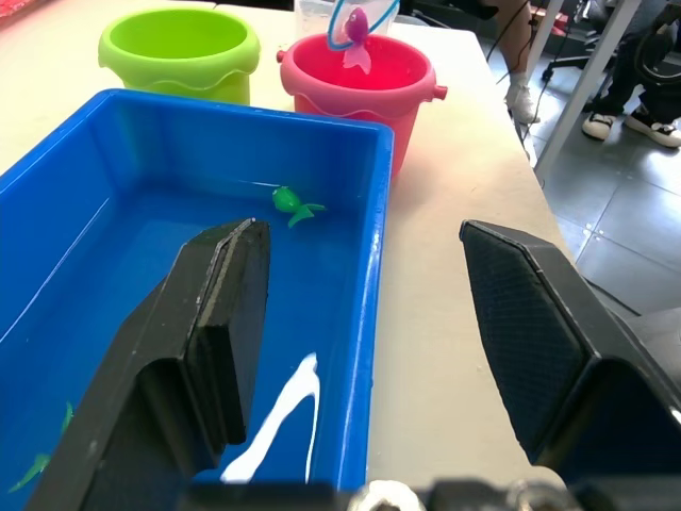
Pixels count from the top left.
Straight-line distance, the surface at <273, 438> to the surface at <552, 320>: 16.1 centimeters.
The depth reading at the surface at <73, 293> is 23.8 centimeters.
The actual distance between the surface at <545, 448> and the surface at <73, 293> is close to 25.4 centimeters.
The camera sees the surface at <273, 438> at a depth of 19.0 centimeters.
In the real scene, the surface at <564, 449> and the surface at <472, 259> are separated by 4.1 centimeters, point to point.
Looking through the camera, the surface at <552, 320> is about 6.1 centimeters away.
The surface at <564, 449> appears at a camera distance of 6.3 centimeters.
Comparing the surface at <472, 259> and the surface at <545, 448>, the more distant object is the surface at <472, 259>.
